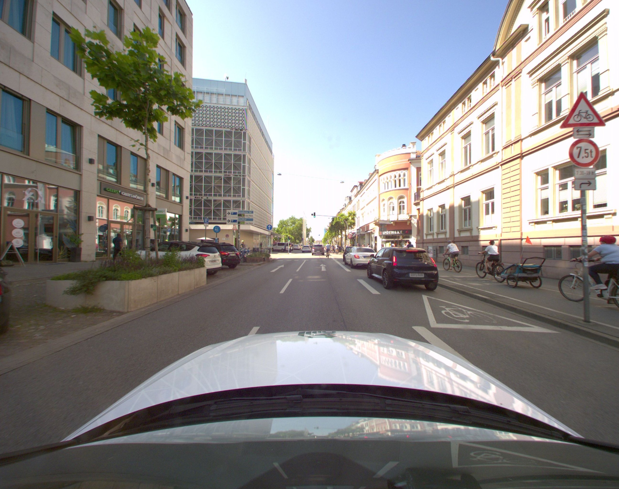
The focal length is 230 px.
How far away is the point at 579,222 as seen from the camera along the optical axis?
9.01 metres

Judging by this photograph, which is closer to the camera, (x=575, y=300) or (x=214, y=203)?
(x=575, y=300)

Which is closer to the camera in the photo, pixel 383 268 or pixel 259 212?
pixel 383 268

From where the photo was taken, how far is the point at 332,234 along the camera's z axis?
7231 centimetres

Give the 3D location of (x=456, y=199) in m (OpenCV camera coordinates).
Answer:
(10.44, -3.10, 16.90)

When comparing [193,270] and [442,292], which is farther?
[193,270]

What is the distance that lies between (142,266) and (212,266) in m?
4.35

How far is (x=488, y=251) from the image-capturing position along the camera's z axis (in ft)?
32.0

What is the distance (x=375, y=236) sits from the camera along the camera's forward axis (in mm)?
40821

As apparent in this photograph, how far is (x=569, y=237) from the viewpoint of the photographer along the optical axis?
933 cm

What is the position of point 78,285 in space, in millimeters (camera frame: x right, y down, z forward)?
(-5313, 953, 5233)

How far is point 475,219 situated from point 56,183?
2387 centimetres

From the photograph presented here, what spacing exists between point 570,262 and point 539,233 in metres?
1.79

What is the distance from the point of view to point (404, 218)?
34210mm

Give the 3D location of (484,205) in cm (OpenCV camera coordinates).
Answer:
(1057, -227, 1431)

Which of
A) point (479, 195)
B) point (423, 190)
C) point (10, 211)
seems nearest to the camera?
point (10, 211)

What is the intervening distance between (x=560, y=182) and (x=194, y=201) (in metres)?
44.6

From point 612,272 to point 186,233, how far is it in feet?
88.5

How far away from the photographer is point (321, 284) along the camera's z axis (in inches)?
342

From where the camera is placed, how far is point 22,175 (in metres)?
10.5

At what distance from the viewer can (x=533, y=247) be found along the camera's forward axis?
10.9 metres

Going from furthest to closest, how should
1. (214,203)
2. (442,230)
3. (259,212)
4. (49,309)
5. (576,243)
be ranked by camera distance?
(259,212) → (214,203) → (442,230) → (576,243) → (49,309)

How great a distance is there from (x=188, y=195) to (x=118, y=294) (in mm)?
21016
